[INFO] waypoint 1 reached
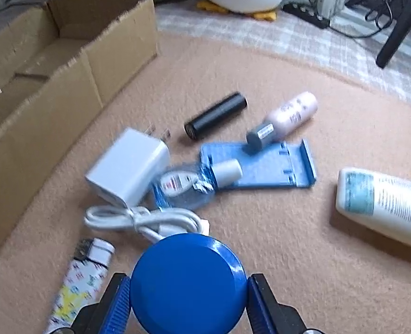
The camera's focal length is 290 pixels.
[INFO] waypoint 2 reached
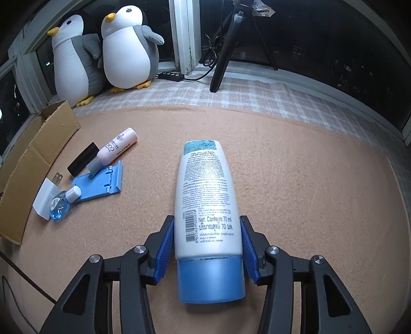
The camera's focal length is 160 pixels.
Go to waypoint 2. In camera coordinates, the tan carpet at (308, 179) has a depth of 14.7 cm.
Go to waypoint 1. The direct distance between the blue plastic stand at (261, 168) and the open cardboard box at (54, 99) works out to 14.6 cm.
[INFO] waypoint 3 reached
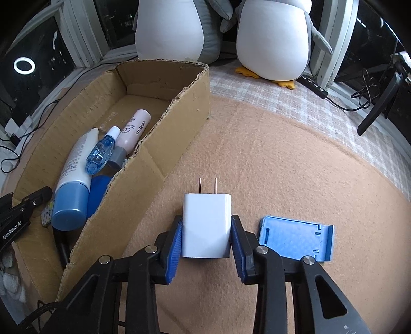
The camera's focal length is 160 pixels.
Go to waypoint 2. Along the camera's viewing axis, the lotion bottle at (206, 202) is 10.3 cm out.
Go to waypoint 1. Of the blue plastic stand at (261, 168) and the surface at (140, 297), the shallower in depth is the surface at (140, 297).
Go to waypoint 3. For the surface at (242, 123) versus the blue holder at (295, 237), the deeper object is the surface at (242, 123).
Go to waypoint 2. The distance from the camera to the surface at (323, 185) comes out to 14.3 cm.
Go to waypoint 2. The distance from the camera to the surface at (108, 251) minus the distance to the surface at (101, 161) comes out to -3.8 cm.
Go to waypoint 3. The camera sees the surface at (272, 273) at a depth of 5.7 cm.
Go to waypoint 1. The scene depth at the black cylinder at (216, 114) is 21.3 cm.
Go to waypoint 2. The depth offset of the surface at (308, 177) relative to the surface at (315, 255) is 8.6 cm.
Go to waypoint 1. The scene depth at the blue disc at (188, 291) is 11.1 cm.
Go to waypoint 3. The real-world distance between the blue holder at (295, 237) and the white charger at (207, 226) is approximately 7.9 cm.
